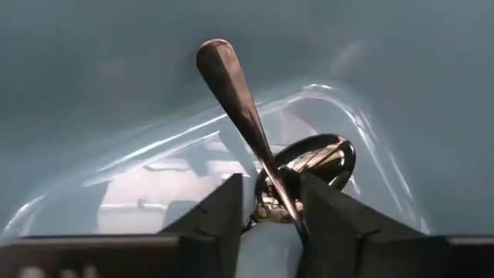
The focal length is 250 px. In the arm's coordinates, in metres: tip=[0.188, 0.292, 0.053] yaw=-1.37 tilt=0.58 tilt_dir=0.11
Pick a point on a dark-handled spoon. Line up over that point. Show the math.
Dark-handled spoon: at (235, 92)
Spot straight below the gripper: (268, 186)
Offset right in the picture ≈ -0.017 m
Offset up in the picture ≈ 0.036 m
Picture right, in the arm's axes = (cos(yaw), sin(yaw)) = (cos(-1.37), sin(-1.37)) = (0.199, -0.980)
Picture up, in the arm's axes = (-sin(yaw), cos(yaw)) = (0.980, 0.199)
Move = offset right * picture right + offset up * picture up = -0.017 * (0.199, -0.980) + 0.036 * (0.980, 0.199) = (0.032, 0.024) m
Goal = tip + move = (0.188, 0.292) + (0.032, 0.024) = (0.220, 0.316) m
Length of the move = sqrt(0.032^2 + 0.024^2) = 0.040 m
Lined up already (within 0.02 m)? 0.040 >= 0.02, so no
